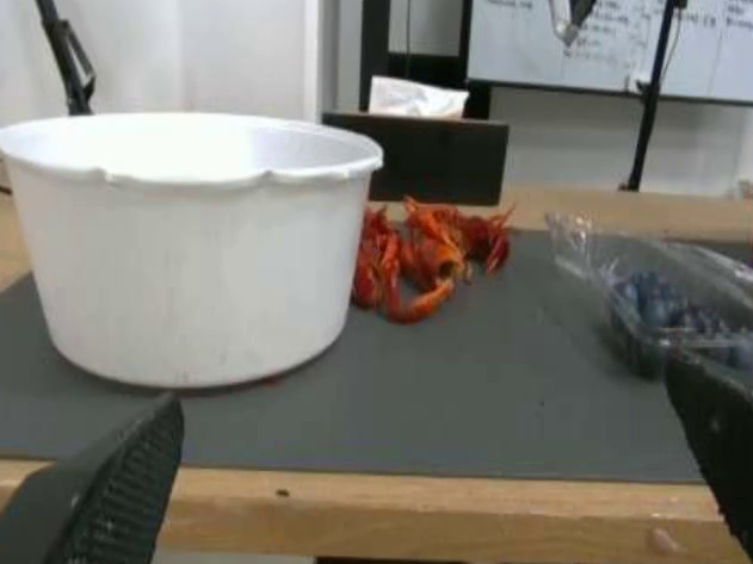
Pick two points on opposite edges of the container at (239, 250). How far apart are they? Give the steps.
Actual size ≈ 17.7 cm
Opposite edges: (29, 250), (356, 250)
Size in the image = 356 − 29 = 327 px
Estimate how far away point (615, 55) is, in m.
2.430
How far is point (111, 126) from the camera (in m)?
0.425
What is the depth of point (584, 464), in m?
0.284
